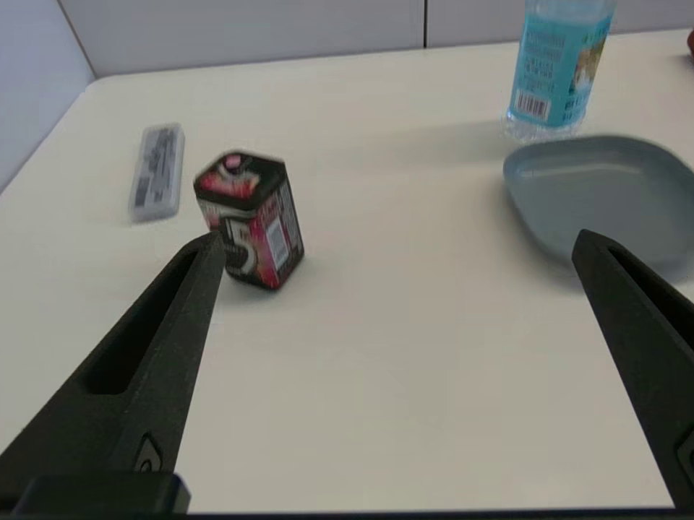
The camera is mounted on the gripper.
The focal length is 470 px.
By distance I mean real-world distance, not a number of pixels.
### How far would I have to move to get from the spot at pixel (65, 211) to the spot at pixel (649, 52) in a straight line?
24.5 inches

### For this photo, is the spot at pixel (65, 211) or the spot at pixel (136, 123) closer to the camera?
the spot at pixel (65, 211)

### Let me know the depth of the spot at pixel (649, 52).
20.2 inches

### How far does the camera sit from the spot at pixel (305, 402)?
10.2 inches

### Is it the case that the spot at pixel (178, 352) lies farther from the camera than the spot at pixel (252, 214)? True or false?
false

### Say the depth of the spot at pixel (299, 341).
11.3 inches

